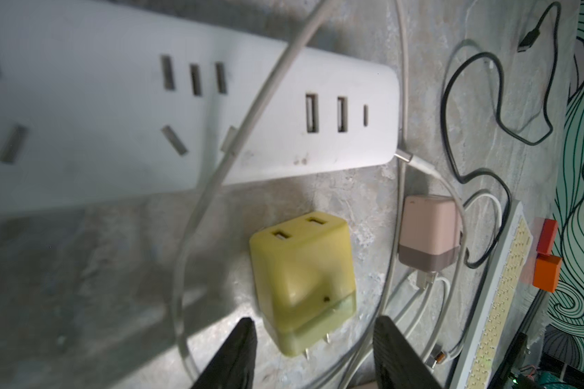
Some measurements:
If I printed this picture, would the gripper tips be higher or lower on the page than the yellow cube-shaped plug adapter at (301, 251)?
lower
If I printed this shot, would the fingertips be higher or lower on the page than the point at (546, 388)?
higher
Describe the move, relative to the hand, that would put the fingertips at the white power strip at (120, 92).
left: 4.6 cm / up: 8.3 cm / back: 0.2 cm
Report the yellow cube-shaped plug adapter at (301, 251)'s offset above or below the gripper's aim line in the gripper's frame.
up: 2.9 cm
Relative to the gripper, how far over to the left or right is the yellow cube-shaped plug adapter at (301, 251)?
left: 0.5 cm
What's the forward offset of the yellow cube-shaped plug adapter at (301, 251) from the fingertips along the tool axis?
1.0 cm
